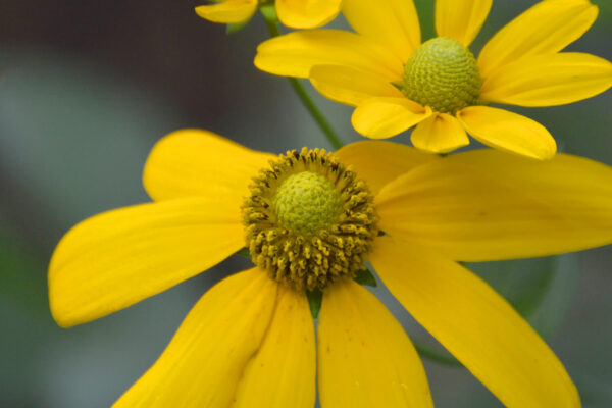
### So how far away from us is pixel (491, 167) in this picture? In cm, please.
about 14.0 centimeters

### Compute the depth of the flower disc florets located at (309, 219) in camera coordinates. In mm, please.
about 141 millimeters

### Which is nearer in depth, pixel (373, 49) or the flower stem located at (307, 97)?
pixel (373, 49)

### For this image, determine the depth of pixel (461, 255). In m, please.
about 0.141 meters

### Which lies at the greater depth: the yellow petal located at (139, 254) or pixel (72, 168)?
pixel (72, 168)

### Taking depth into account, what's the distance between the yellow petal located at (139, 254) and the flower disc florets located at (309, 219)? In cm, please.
about 2.5 centimeters

